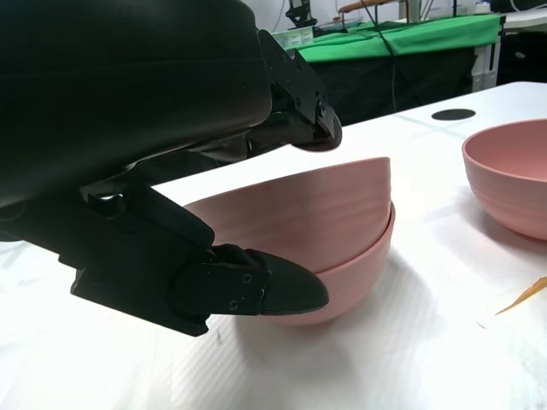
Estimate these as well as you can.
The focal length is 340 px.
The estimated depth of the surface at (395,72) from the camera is 33.9 inches.
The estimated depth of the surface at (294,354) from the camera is 7.2 inches.
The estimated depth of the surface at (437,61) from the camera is 34.6 inches.
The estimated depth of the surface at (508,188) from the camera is 7.8 inches.
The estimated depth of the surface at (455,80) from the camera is 35.9 inches.
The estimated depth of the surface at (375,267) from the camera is 6.9 inches.
